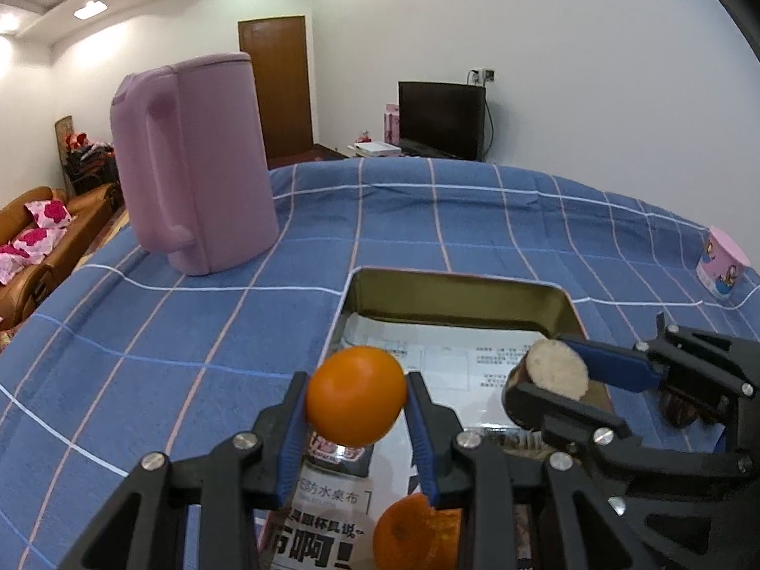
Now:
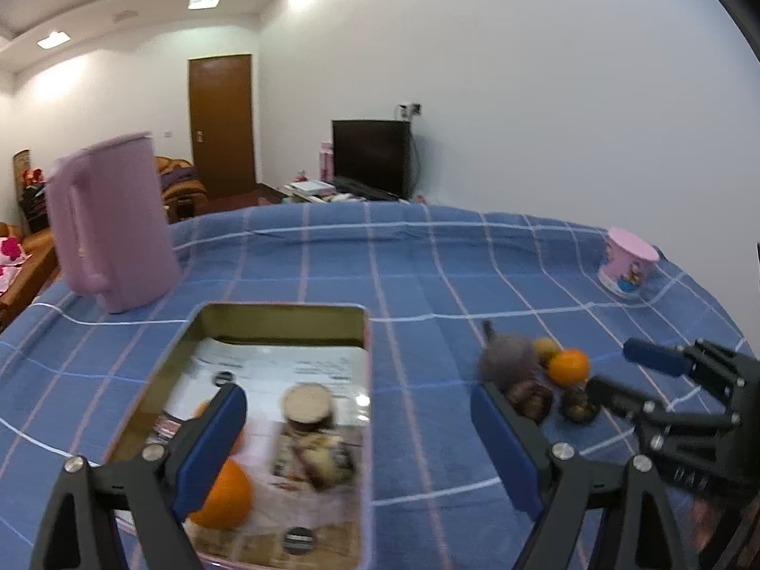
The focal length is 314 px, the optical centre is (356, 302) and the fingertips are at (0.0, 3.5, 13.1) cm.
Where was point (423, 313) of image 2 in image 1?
[580, 295]
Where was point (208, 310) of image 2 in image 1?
[363, 277]
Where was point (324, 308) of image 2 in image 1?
[512, 284]
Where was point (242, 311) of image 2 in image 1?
[409, 281]
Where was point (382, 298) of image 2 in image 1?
[534, 273]
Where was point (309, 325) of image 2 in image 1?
[491, 303]
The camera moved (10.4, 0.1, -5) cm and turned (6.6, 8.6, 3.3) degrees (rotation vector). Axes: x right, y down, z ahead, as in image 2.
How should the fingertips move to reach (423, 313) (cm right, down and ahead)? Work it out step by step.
Same point in image 1: (580, 295)
Lens distortion: too large to triangulate
Estimated depth: about 32.6 cm
Right of the camera = (x - centre x) * depth / focal length = (423 - 356) * 32.6 / 314 = 7.0 cm
Down from the camera = (y - centre y) * depth / focal length = (313 - 302) * 32.6 / 314 = 1.1 cm
Offset = (right, down, depth) - fingertips = (7.0, 1.1, 32.6) - (0.0, 3.5, 13.1) = (7.0, -2.4, 19.5) cm
If I closed now, would that point be between the fingertips? no
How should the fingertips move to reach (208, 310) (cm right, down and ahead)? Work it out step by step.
Same point in image 1: (363, 277)
Lens distortion: too large to triangulate
Estimated depth: about 25.6 cm
Right of the camera: about -13.1 cm
Down from the camera: about 0.7 cm
Offset = (right, down, depth) - fingertips = (-13.1, 0.7, 25.6) - (0.0, 3.5, 13.1) = (-13.1, -2.8, 12.5) cm
If I closed now, would that point be between the fingertips? no
